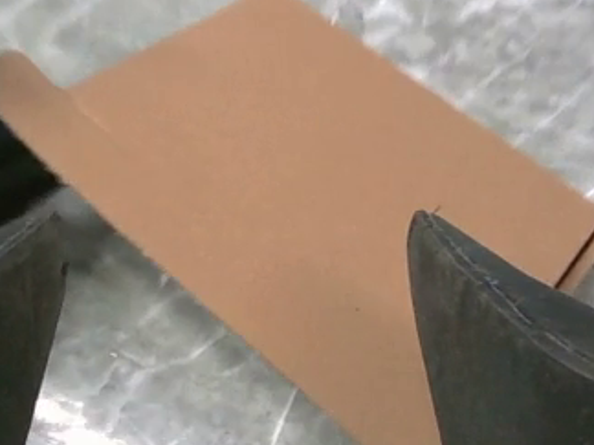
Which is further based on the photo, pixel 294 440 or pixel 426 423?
pixel 294 440

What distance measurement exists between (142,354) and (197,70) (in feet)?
0.446

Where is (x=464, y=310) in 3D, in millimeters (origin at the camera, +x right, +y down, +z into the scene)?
(26, 13, 114)

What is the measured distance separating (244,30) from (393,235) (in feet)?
0.413

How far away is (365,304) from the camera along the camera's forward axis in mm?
256

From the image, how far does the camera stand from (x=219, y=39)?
1.072 feet

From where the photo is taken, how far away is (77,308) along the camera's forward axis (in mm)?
354

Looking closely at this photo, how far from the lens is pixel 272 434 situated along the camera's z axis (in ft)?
1.082

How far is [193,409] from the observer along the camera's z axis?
336 millimetres

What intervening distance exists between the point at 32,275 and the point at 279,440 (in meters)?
0.222

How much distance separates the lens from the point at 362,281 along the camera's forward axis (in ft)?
0.859

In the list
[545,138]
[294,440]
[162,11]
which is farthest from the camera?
[162,11]

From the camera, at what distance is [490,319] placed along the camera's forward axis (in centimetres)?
10.1

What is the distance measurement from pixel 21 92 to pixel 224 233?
0.102m

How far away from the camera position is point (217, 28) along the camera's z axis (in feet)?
1.086

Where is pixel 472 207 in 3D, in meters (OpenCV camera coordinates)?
(0.072, -0.007, 0.302)

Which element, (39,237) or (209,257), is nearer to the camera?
(39,237)

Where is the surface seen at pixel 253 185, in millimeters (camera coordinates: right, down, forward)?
(-17, -14, 276)

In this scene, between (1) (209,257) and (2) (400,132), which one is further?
(2) (400,132)

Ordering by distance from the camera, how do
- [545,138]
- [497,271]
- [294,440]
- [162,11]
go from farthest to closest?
[162,11] → [545,138] → [294,440] → [497,271]

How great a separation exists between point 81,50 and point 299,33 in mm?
134

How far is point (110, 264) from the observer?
35.8cm

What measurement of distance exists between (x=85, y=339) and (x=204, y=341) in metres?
0.059
